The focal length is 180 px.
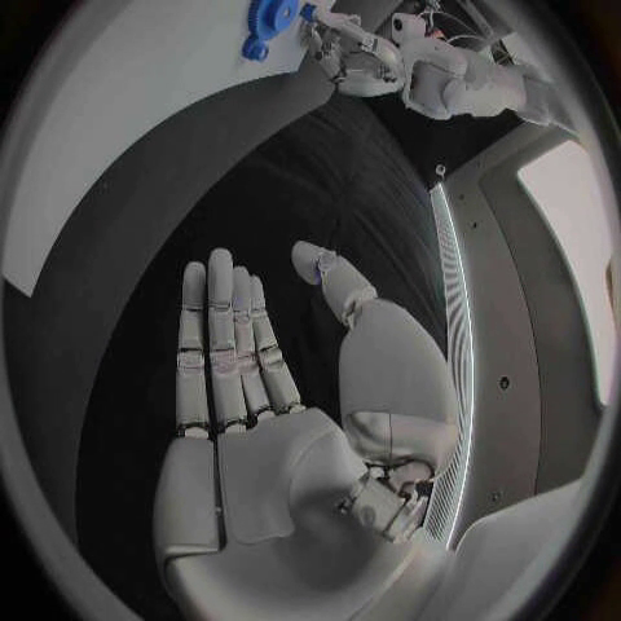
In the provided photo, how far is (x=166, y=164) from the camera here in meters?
0.12

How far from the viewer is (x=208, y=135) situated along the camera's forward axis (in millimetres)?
152
